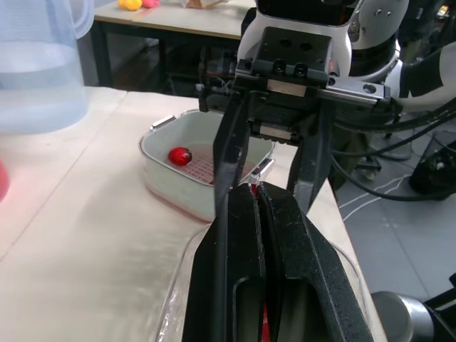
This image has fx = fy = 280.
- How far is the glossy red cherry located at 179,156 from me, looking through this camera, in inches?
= 15.4
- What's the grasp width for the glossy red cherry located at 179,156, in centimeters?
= 3.3
